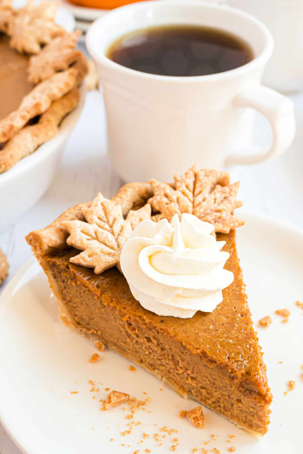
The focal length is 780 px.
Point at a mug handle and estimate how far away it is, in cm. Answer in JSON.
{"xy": [275, 117], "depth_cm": 35.9}
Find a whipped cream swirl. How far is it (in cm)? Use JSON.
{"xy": [176, 266], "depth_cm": 31.1}
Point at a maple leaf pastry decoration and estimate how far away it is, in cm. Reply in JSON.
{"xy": [198, 198], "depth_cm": 34.7}
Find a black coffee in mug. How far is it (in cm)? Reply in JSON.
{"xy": [180, 51], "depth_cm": 38.9}
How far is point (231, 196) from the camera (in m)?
0.351
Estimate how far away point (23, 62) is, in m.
0.426
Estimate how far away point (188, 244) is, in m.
0.317
